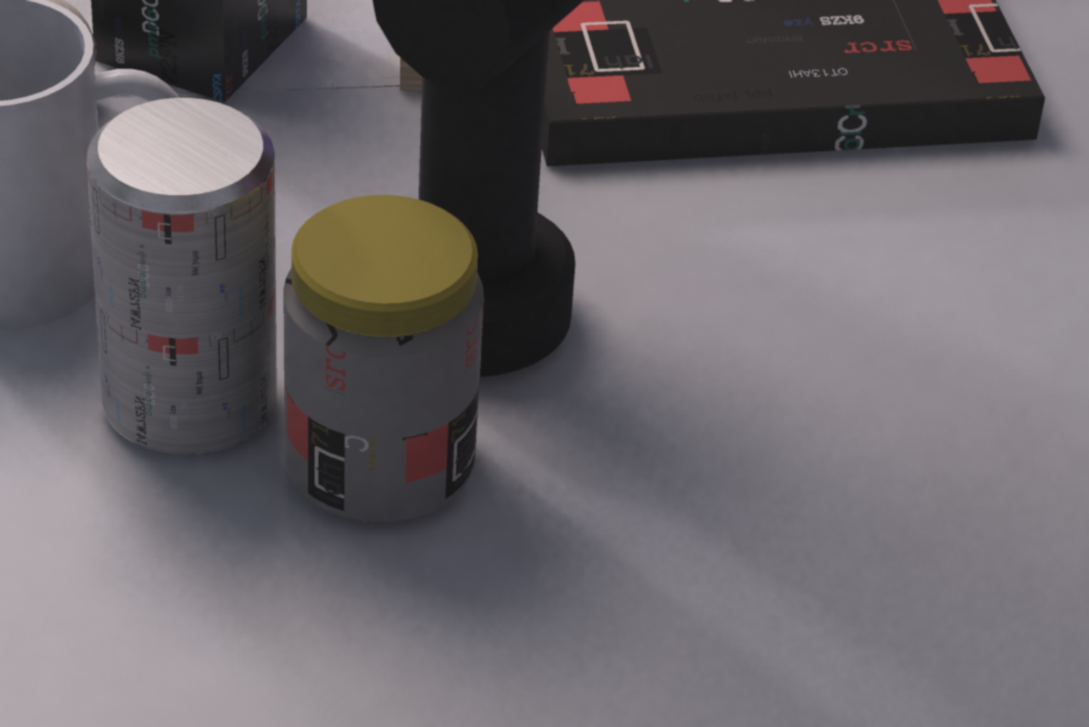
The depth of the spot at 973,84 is 48.4 inches.
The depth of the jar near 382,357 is 38.5 inches.
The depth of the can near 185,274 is 39.2 inches.
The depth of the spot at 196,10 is 47.4 inches.
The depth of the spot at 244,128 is 39.8 inches.
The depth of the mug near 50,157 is 41.9 inches.
